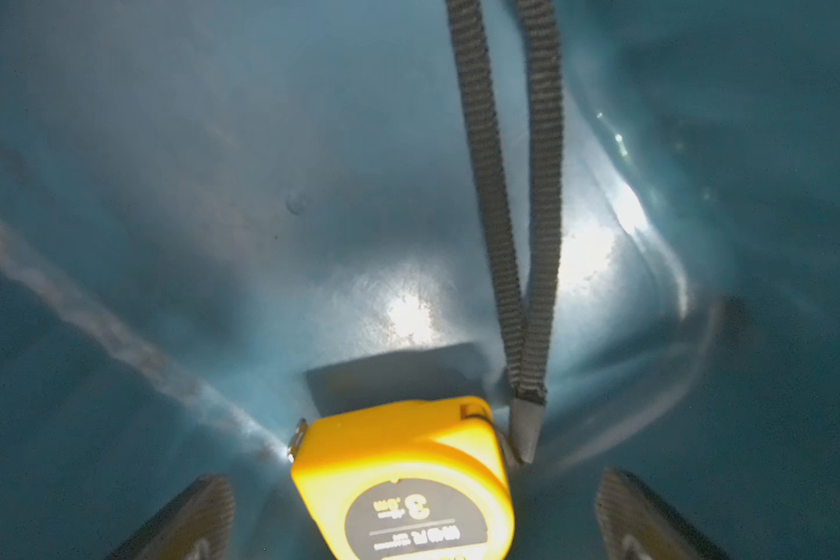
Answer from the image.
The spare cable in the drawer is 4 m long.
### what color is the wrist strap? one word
Gray

### Quick one: fingertip distance to the spot at (167, 160), in centimetres?
9.3

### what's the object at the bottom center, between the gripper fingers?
It's a tape measure.

### How much up or down, in gripper terms, separates the jaws' aim from the yellow tape measure at (404, 498), in centimetres? Count up as positive.
-1.2

### Compute the lateral displacement of the yellow tape measure at (404, 498) from the center of the fingertips. I need it in centimetres. Use signs: + is right.
0.4

### How far into the scene is the yellow tape measure at (404, 498), counting from the camera, in centimetres?
10.3

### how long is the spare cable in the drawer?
The spare cable is 4 m long.

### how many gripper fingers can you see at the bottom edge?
Two gripper fingers are visible.

